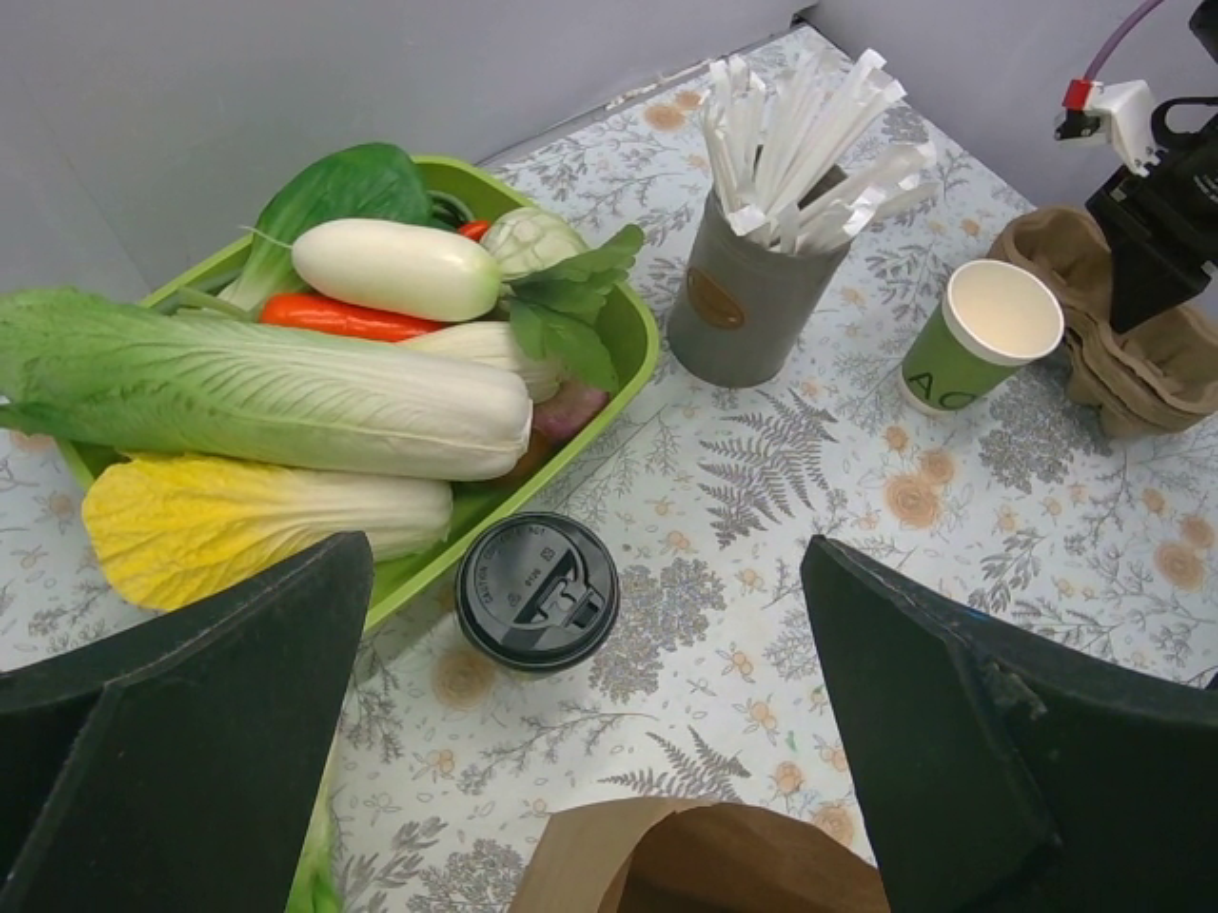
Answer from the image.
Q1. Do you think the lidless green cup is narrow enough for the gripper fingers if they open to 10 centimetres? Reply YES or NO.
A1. YES

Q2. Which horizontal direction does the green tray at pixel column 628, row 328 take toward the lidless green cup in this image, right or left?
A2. Right

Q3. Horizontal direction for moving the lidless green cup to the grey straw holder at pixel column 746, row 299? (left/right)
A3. Left

